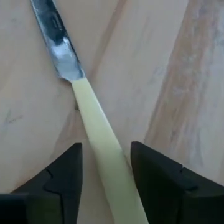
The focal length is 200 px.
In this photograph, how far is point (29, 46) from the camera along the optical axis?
127 millimetres

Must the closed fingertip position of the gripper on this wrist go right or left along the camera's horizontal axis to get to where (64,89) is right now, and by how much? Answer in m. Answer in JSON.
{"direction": "left", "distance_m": 0.025}

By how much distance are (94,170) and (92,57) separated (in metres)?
0.07

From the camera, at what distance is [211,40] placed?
0.15m

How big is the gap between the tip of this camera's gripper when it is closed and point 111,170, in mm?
13

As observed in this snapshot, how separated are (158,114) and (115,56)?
4.7 cm

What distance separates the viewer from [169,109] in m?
0.13

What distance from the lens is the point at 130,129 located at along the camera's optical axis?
0.12 metres

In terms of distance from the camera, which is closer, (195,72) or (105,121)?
(105,121)

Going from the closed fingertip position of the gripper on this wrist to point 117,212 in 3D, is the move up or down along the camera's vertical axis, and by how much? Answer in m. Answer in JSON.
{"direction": "down", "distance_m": 0.033}

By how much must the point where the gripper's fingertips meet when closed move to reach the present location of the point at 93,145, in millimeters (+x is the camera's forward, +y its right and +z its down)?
(6, -7, -1)

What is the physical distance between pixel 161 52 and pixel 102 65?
0.135 feet

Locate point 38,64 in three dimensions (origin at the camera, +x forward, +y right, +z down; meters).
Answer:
(0.125, -0.047, -0.030)

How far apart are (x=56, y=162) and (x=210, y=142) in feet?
0.31

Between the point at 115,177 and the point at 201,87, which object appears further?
the point at 201,87

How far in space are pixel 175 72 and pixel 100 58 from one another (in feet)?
0.16

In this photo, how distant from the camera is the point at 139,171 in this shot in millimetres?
94

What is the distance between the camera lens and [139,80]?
13.3 centimetres

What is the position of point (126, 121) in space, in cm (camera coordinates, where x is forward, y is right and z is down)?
(12.4, 0.8, 0.6)

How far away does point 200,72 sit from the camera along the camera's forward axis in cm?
14.1

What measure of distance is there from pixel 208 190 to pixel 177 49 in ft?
0.35

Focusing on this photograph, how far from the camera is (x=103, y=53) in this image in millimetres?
134

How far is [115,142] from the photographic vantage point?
0.12 m

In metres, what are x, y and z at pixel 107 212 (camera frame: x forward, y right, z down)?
(0.108, -0.003, 0.054)

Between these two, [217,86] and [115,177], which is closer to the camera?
[115,177]
